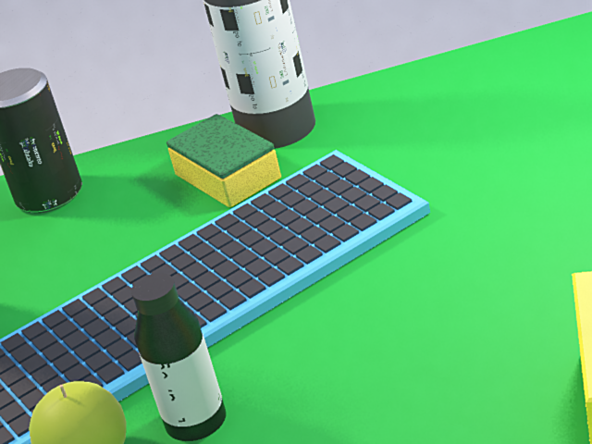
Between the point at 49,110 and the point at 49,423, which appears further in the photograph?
the point at 49,110

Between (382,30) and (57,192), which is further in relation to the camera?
(382,30)

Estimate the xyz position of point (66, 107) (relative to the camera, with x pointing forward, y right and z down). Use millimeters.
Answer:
(2766, -459, -228)

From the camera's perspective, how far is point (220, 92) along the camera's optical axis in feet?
8.839

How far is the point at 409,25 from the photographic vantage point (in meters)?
2.765

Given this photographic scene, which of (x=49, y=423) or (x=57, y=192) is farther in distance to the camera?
(x=57, y=192)

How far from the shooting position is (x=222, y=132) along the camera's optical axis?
49.87 inches

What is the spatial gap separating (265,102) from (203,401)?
0.376 m

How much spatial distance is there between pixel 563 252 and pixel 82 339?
38.4 centimetres

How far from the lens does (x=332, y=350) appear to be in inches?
41.20

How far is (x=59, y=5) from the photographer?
125.21 inches

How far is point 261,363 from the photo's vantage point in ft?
3.444

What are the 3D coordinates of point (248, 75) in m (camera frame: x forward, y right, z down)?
(1.255, -0.043, -0.133)

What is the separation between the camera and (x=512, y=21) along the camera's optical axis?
2.694m

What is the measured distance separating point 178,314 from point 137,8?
2.218 m

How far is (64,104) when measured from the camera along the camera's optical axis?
9.124 ft

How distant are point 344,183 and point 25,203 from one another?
30.4cm
